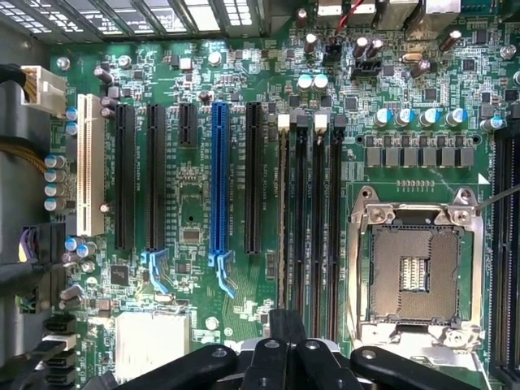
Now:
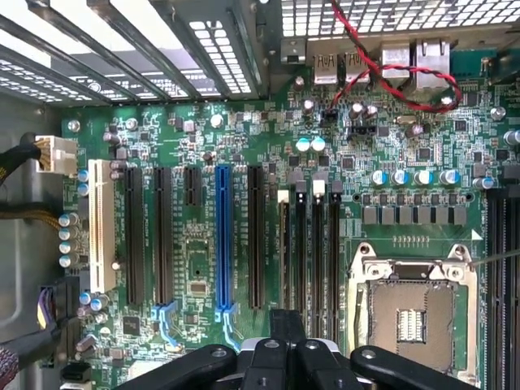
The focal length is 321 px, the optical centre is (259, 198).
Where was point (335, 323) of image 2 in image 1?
[335, 272]
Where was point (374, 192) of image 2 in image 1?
[377, 134]
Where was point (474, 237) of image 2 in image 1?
[480, 181]
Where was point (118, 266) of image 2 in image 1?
[106, 209]
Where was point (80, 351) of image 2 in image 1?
[65, 299]
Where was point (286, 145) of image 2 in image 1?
[287, 84]
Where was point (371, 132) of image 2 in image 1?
[376, 68]
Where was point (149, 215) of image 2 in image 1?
[141, 158]
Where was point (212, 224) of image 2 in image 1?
[207, 167]
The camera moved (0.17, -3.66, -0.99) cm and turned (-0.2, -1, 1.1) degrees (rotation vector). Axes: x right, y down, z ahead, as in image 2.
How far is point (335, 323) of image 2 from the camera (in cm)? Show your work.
In image 1: (335, 272)
Lens distortion: small
With the camera's turn undone = (335, 272) rotated by (0.2, 1, -1.1) degrees = (342, 270)
Shift in y = 270 - 323 = -53 px
Pixels from centre = 270 - 198 = 72 px
Depth = (focal length · move down - pixels from centre · move ahead) / shift = (321 · (-3.66) - 72 · (-0.99)) / (-53) = (-1174.86 - (-71.28)) / (-53) = -1103.58 / (-53) = 20.8 cm
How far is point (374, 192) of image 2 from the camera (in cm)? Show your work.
In image 1: (377, 134)
Lens distortion: small
With the camera's turn undone = (377, 134) rotated by (0.2, 1, -1.1) degrees = (382, 130)
Shift in y = 130 - 192 = -62 px
Pixels from centre = 130 - 198 = -68 px
Depth = (focal length · move down - pixels from centre · move ahead) / shift = (321 · (-3.66) - (-68) · (-0.99)) / (-62) = (-1174.86 - 67.32) / (-62) = -1242.18 / (-62) = 20.0 cm
